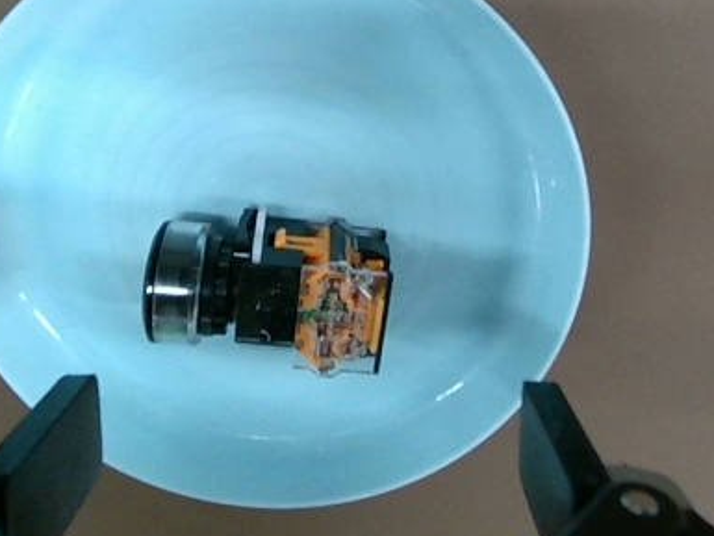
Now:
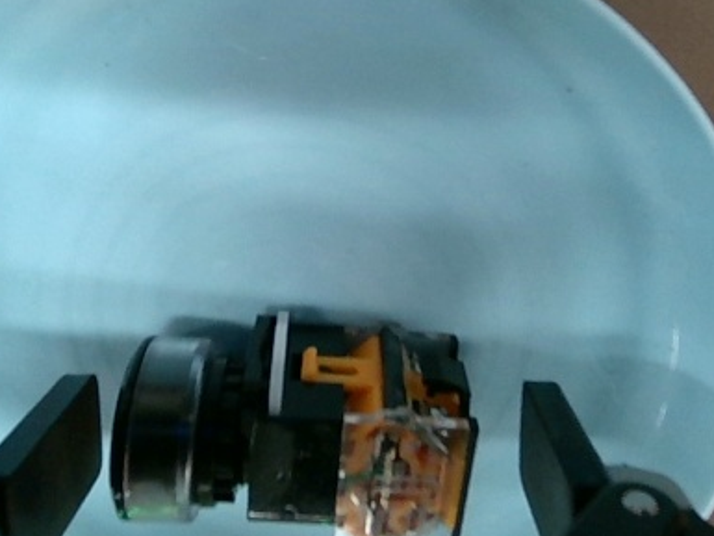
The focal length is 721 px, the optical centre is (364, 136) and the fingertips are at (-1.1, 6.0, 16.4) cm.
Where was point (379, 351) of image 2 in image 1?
[329, 235]
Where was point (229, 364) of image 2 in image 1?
[223, 239]
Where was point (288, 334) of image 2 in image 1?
[266, 219]
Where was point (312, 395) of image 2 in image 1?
[281, 255]
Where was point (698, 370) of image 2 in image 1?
[547, 253]
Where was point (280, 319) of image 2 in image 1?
[261, 210]
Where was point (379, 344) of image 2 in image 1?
[329, 231]
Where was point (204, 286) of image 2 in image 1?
[207, 188]
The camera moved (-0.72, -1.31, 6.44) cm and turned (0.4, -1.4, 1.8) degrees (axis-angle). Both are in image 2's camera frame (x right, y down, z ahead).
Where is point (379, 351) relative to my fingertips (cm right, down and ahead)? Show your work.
In image 1: (329, 235)
Lens distortion: small
Corrected for the turn = (329, 235) rotated by (-0.4, 1.4, -1.8) degrees = (350, 241)
Parallax in y = 241 - 351 = -110 px
Pixels from centre = 241 - 136 = 105 px
Depth = (focal length * move down - pixels from centre * move ahead) / parallax = (721 * (-1.31) - 105 * 6.44) / (-110) = (-944.51 - 676.2) / (-110) = -1620.71 / (-110) = 14.7 cm
Right of the camera = (x - centre x) * depth / focal length = (379 - 364) * 14.7 / 721 = 0.3 cm
Down from the camera = (y - centre y) * depth / focal length = (351 - 136) * 14.7 / 721 = 4.4 cm
Offset = (right, down, depth) - fingertips = (0.3, 4.4, 14.7) - (-1.1, 6.0, 16.4) = (1.4, -1.6, -1.7) cm
Between the fingers? maybe
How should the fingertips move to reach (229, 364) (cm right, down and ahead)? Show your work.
In image 1: (223, 239)
Lens distortion: small
Corrected for the turn = (223, 239) rotated by (-0.4, 1.4, -1.8) degrees = (244, 248)
Parallax in y = 248 - 364 = -116 px
Pixels from centre = 248 - 136 = 112 px
Depth = (focal length * move down - pixels from centre * move ahead) / parallax = (721 * (-1.31) - 112 * 6.44) / (-116) = (-944.51 - 721.28) / (-116) = -1665.79 / (-116) = 14.4 cm
Right of the camera = (x - centre x) * depth / focal length = (229 - 364) * 14.4 / 721 = -2.7 cm
Down from the camera = (y - centre y) * depth / focal length = (364 - 136) * 14.4 / 721 = 4.6 cm
Offset = (right, down, depth) - fingertips = (-2.7, 4.6, 14.4) - (-1.1, 6.0, 16.4) = (-1.6, -1.4, -2.0) cm
Between the fingers? maybe
